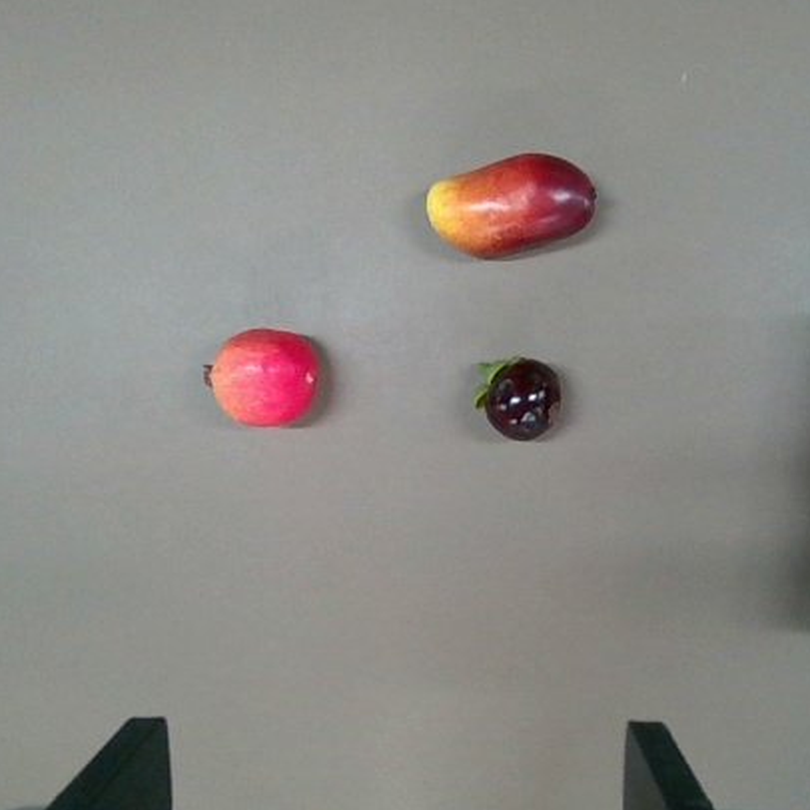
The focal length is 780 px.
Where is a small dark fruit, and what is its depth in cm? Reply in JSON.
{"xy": [521, 396], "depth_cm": 56.7}
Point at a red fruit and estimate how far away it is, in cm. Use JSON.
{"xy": [264, 376], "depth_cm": 56.6}
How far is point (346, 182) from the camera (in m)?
0.61
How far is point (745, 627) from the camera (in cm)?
62.4
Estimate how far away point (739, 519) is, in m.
0.61
